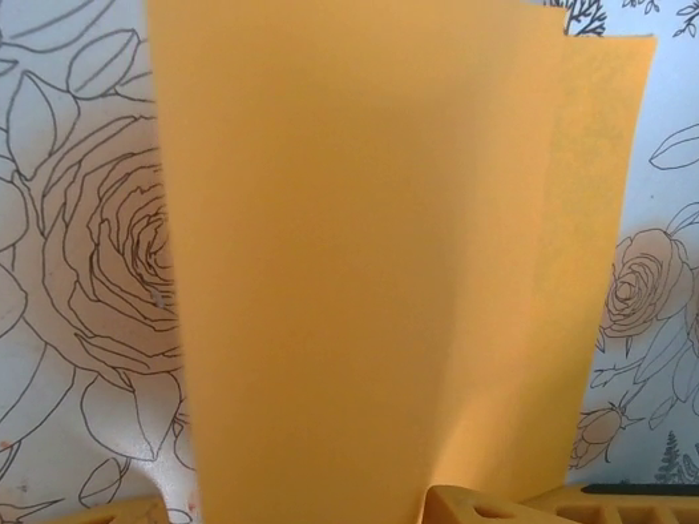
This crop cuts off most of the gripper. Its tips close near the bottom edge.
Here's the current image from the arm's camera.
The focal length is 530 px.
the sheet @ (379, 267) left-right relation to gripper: right
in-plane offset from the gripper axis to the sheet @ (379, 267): right: 0.014 m / up: 0.042 m
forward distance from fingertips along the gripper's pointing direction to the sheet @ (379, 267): 0.012 m
